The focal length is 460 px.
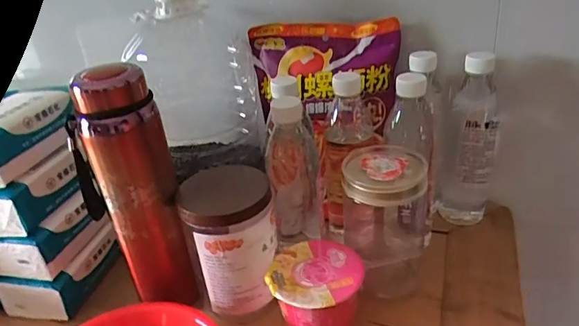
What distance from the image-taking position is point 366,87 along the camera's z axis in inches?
22.78

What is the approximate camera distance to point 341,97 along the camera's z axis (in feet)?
1.70

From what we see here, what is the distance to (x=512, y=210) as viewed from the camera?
0.64m

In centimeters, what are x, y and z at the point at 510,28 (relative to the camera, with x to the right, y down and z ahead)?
(27.3, -16.5, 57.2)

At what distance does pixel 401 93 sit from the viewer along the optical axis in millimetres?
498

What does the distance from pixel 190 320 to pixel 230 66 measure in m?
0.34

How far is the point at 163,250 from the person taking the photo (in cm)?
50.3

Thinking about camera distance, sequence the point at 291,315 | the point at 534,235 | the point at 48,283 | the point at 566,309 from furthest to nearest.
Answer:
the point at 566,309, the point at 534,235, the point at 48,283, the point at 291,315

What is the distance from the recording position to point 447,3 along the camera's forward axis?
470 millimetres

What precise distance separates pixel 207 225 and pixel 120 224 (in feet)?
0.32

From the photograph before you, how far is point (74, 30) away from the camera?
38.93 inches

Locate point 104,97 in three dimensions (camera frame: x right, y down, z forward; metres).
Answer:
(-0.169, -0.060, 0.423)

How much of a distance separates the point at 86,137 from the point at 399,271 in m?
0.37

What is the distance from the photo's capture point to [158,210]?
1.574ft

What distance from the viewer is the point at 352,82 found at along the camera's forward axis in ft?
1.68

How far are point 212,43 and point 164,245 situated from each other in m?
0.29

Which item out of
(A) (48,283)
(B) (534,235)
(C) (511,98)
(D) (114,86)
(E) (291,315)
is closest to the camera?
(D) (114,86)

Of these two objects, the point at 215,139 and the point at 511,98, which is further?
the point at 215,139

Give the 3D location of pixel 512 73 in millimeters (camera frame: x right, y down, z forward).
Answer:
(258, -103, 537)

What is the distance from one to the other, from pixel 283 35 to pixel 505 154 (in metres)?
0.33

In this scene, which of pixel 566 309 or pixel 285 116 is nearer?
pixel 285 116

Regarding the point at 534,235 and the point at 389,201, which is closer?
the point at 389,201

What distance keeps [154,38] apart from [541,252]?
62.3 centimetres
